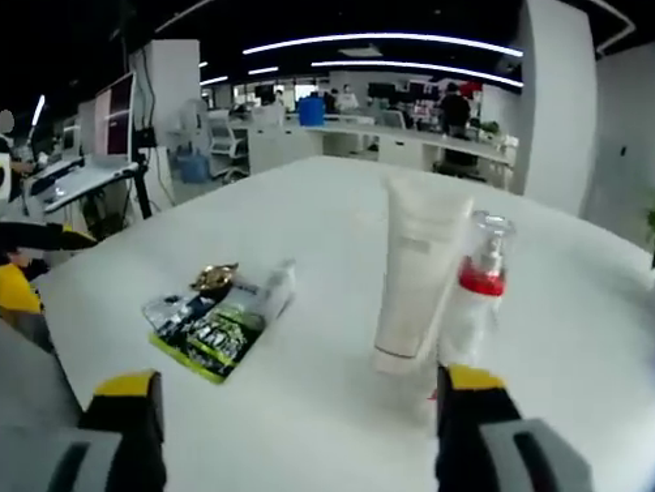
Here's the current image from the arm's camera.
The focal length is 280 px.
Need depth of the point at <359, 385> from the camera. 232 mm.
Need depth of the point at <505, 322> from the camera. 300 mm.
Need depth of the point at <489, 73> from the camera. 4154 mm.
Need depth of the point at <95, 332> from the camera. 245 mm.
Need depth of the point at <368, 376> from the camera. 241 mm.
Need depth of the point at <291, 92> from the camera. 5021 mm.
